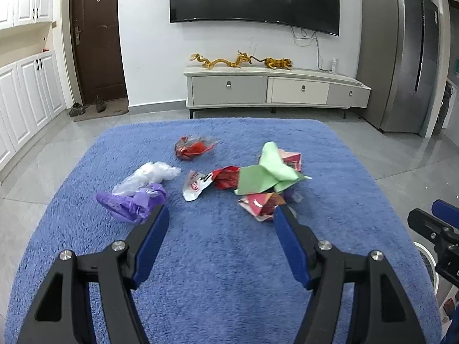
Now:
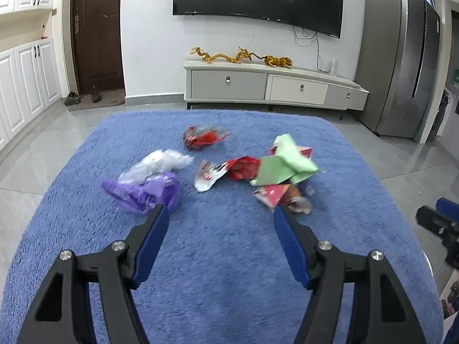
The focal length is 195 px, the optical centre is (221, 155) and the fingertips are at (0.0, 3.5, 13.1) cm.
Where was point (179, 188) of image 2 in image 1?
[168, 199]
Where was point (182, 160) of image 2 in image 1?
[170, 172]
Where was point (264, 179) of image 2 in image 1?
[245, 189]
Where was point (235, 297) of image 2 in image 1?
[215, 302]
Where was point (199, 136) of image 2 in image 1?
[188, 146]
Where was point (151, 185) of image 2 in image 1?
[138, 197]
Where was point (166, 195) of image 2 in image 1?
[152, 206]
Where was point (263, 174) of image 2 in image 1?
[243, 184]
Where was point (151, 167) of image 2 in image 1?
[143, 179]
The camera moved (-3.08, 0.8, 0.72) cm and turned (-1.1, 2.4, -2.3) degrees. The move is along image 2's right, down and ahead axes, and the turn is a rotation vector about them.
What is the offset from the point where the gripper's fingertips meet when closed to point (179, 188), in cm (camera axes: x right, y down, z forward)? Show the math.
In image 1: (168, 199)
Lens distortion: too large to triangulate
Estimated depth ≈ 25.4 cm
Right of the camera ≈ -5.6 cm
Down from the camera ≈ 4.5 cm
From the fingertips = (right, down, depth) - fingertips = (-5.6, 4.5, 25.4) - (0.0, 3.5, 13.1) = (-5.6, 1.0, 12.3) cm
Would the fingertips close on that exact spot? no
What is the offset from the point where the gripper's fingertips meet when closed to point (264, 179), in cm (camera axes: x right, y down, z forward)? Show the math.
In image 1: (245, 189)
Lens distortion: small
With the camera's turn undone = (245, 189) rotated by (1.1, -2.4, 2.3) degrees = (235, 186)
Disparity in x = 235 - 264 = -29 px
Pixels from centre = 235 - 221 = 14 px
Depth = (focal length * move right - pixels from centre * move ahead) / disparity = (195 * (-3.08) - 14 * 0.72) / (-29) = (-600.6 - 10.08) / (-29) = -610.68 / (-29) = 21.1 cm
Right of the camera = (x - centre x) * depth / focal length = (264 - 221) * 21.1 / 195 = 4.7 cm
Down from the camera = (y - centre y) * depth / focal length = (179 - 155) * 21.1 / 195 = 2.6 cm
From the fingertips = (right, down, depth) - fingertips = (4.7, 2.6, 21.1) - (0.0, 3.5, 13.1) = (4.7, -0.9, 8.0) cm
Would the fingertips close on that exact spot? no
